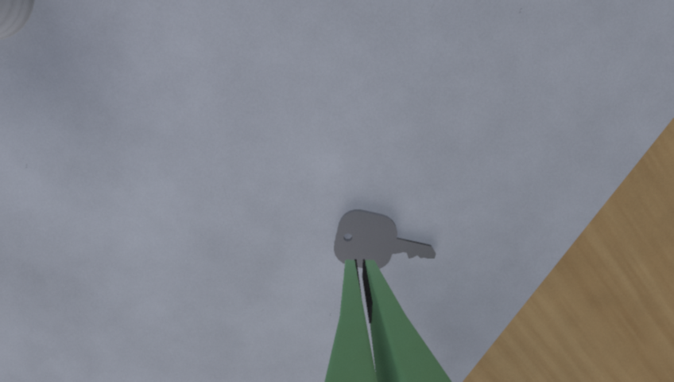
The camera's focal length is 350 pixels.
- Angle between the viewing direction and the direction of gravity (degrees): 16
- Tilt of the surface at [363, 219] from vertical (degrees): 90
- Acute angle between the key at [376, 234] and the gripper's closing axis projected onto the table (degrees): 12
